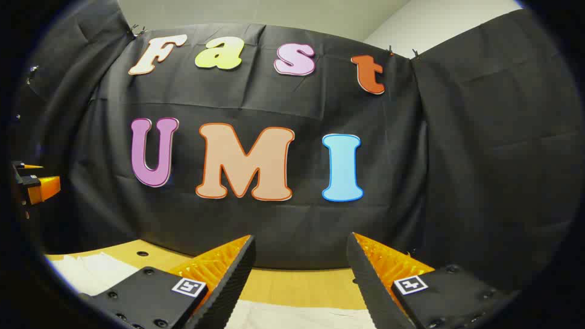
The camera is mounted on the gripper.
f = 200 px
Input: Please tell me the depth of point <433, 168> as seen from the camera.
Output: 0.788 m
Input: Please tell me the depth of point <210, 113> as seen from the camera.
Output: 0.681 m
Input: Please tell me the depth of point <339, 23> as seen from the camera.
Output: 1.703 m
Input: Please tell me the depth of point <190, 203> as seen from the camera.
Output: 0.649 m
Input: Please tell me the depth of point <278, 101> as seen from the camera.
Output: 0.734 m
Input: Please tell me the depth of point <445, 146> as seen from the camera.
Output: 0.731 m
